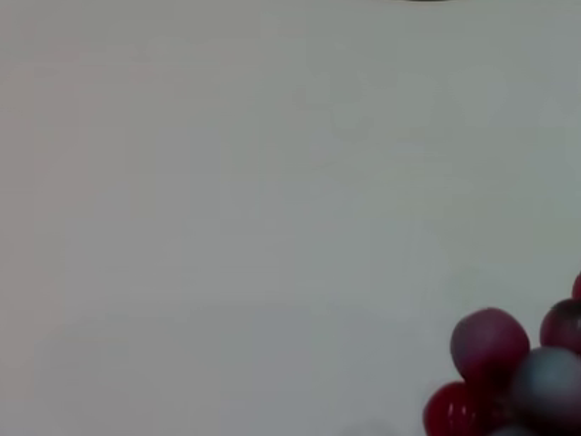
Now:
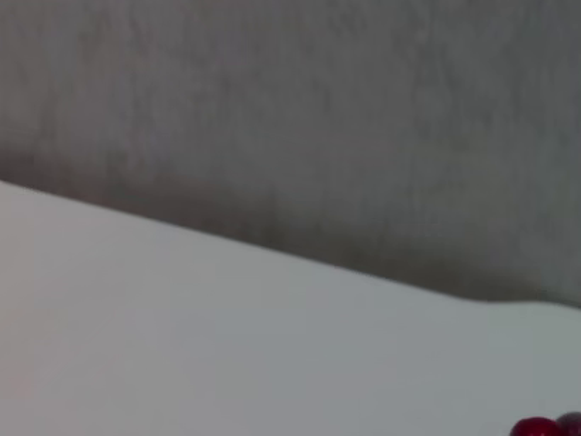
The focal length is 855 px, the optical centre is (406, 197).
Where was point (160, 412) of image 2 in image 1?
[92, 177]
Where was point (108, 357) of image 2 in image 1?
[29, 126]
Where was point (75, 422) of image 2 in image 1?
[1, 201]
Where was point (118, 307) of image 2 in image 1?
[34, 69]
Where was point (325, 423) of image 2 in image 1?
[271, 164]
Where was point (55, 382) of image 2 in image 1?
out of view
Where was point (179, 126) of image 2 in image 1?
out of view
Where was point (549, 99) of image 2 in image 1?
out of view
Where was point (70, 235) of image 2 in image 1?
out of view
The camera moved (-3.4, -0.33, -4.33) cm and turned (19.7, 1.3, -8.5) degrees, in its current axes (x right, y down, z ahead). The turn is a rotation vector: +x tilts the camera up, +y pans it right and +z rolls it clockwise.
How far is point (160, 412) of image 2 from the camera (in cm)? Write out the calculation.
Same point in image 1: (92, 177)
Lens distortion: small
Without the rotation = (92, 177) rotated by (-19.7, -1.3, 8.5) degrees = (40, 429)
Parallax in x = 40 - 160 = -120 px
Pixels from centre = 40 - 406 = -366 px
Depth = (focal length × move right - pixels from centre × move ahead) / parallax = (855 × (-3.4) - (-366) × (-4.33)) / (-120) = (-2907 - 1584.78) / (-120) = -4491.78 / (-120) = 37.4 cm
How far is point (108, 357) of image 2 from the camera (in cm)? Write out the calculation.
Same point in image 1: (29, 126)
Lens distortion: small
Without the rotation = (29, 126) rotated by (-19.7, -1.3, 8.5) degrees = (-9, 365)
Parallax in x = -9 - 108 = -117 px
Pixels from centre = -9 - 406 = -415 px
Depth = (focal length × move right - pixels from centre × move ahead) / parallax = (855 × (-3.4) - (-415) × (-4.33)) / (-117) = (-2907 - 1796.95) / (-117) = -4703.95 / (-117) = 40.2 cm
